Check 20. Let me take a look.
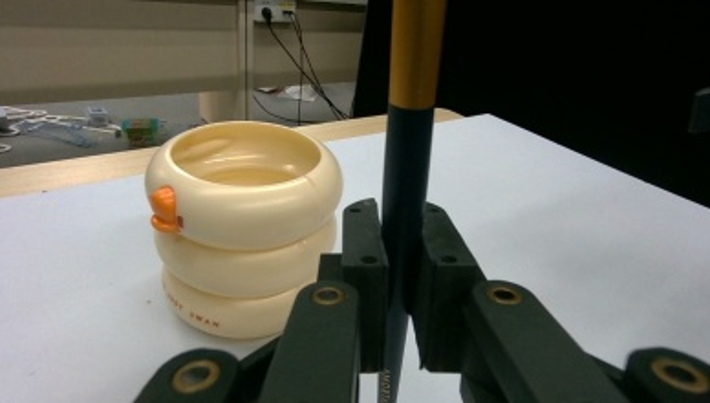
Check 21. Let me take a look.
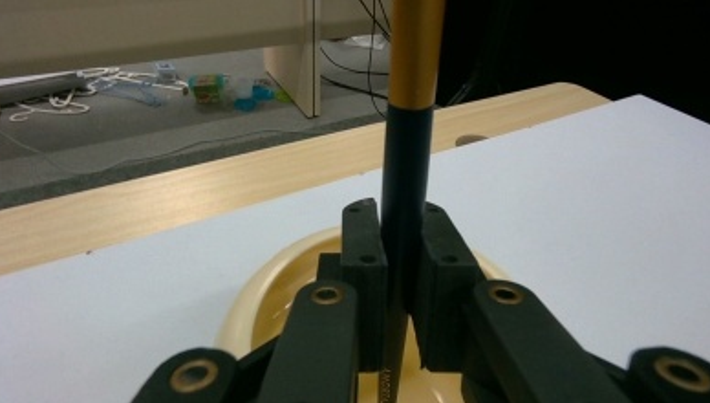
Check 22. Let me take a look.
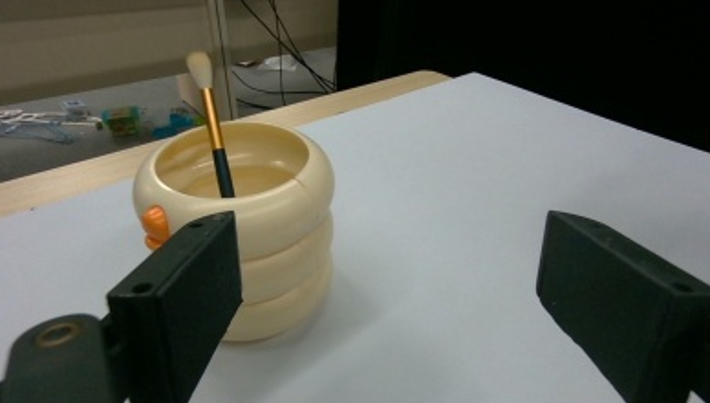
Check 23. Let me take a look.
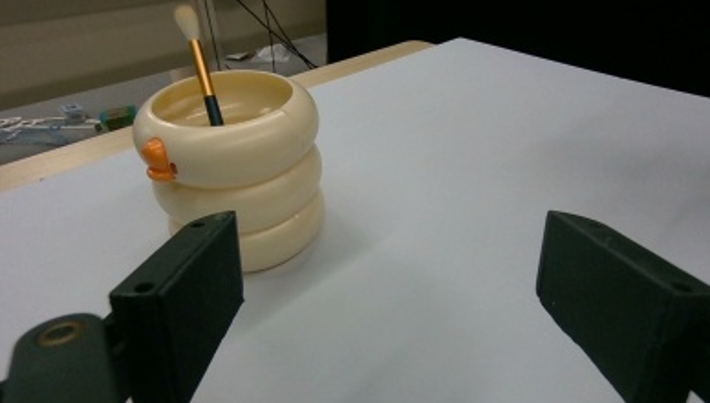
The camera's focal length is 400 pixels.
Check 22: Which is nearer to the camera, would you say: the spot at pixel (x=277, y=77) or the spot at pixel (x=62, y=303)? the spot at pixel (x=62, y=303)
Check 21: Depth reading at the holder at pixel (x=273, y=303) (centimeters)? 12 cm
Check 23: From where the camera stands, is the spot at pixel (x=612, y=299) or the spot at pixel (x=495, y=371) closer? the spot at pixel (x=612, y=299)
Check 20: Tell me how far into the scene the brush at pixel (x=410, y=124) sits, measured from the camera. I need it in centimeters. 8 cm
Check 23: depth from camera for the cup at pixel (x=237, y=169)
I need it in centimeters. 20 cm
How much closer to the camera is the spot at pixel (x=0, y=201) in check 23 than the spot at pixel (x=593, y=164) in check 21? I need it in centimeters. 5 cm
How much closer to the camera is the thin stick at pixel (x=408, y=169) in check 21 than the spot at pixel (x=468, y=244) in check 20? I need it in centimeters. 26 cm
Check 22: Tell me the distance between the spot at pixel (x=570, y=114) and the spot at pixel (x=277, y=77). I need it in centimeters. 208 cm
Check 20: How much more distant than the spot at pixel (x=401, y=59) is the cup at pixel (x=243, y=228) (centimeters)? 11 cm
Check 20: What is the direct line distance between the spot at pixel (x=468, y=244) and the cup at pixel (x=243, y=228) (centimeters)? 22 cm
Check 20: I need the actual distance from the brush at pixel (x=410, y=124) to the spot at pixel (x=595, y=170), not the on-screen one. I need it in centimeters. 53 cm
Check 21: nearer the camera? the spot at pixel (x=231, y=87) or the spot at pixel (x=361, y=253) the spot at pixel (x=361, y=253)
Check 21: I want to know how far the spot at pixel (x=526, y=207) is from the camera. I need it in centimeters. 31 cm
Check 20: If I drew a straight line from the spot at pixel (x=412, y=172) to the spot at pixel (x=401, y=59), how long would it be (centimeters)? 2 cm
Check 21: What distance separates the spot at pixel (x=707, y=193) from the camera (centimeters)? 34 cm
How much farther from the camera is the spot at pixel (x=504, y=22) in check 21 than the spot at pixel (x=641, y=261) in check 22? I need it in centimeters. 114 cm
